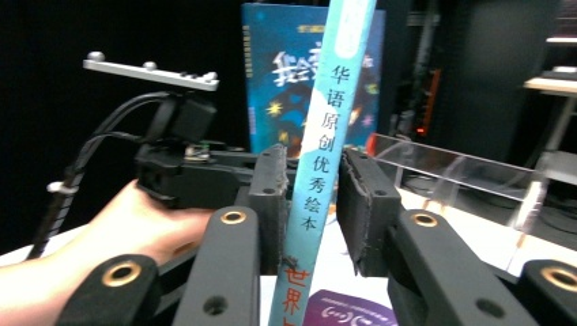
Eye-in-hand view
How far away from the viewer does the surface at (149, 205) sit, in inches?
7.8 inches.
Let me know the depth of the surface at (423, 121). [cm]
195.0 centimetres.
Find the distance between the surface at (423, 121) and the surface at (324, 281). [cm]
186.2 centimetres.
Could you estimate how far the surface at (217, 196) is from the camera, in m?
0.182 metres.
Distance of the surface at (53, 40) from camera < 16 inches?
No.
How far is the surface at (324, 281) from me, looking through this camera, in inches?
13.8 inches.
